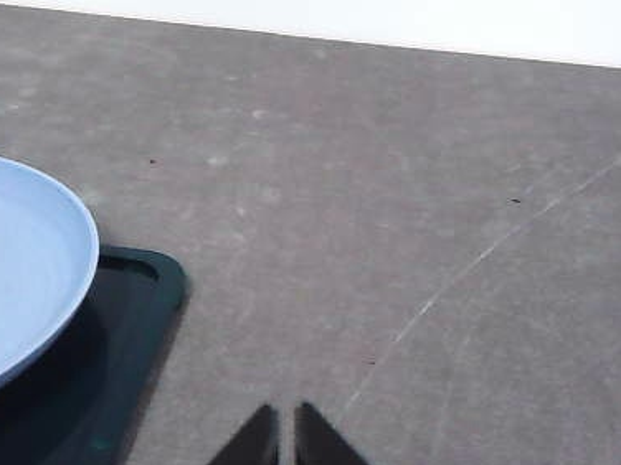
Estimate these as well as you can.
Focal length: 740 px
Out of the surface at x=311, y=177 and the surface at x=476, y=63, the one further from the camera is the surface at x=476, y=63.
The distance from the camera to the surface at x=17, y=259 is 33.6 centimeters.
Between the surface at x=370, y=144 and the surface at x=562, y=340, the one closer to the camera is the surface at x=562, y=340.
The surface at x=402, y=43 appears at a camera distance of 70.3 centimeters.
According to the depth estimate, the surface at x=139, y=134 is 49.0 centimeters from the camera.
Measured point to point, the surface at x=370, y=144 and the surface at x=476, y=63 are 22.4 centimeters apart.
